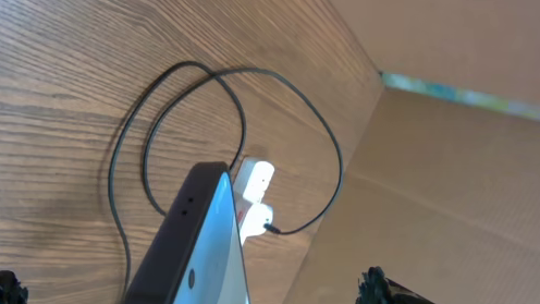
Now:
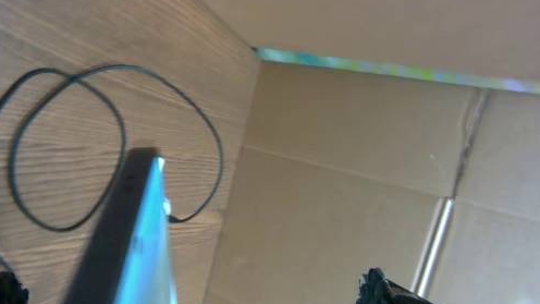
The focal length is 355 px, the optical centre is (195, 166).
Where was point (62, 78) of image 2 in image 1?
[204, 74]
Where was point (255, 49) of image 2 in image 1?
[381, 73]
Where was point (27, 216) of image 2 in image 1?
[147, 196]
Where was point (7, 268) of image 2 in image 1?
[123, 239]
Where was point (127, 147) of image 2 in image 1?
[243, 150]
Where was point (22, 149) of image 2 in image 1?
[158, 133]
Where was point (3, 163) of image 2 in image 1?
[141, 143]
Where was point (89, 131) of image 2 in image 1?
[215, 127]
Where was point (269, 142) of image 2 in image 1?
[379, 173]
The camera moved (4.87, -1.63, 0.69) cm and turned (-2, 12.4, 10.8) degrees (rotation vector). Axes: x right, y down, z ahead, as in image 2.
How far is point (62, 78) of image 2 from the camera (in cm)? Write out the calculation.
In image 1: (204, 74)
Lens distortion: small
With the camera's turn undone = (204, 74) rotated by (2, -12.4, -10.8) degrees = (107, 66)
Shift in x = 107 - 62 = 45 px
Pixels from centre = 107 - 195 = -88 px
Depth = (focal length * move right - pixels from centre * move ahead) / shift = (355 * 4.87 - (-88) * 0.69) / 45 = (1728.85 - (-60.72)) / 45 = 1789.57 / 45 = 39.8 cm
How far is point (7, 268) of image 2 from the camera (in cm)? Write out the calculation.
In image 1: (123, 239)
Lens distortion: small
With the camera's turn undone = (123, 239) rotated by (2, -12.4, -10.8) degrees = (55, 251)
Shift in x = 55 - 7 = 48 px
Pixels from centre = 55 - 195 = -140 px
Depth = (focal length * move right - pixels from centre * move ahead) / shift = (355 * 4.87 - (-140) * 0.69) / 48 = (1728.85 - (-96.6)) / 48 = 1825.45 / 48 = 38.0 cm
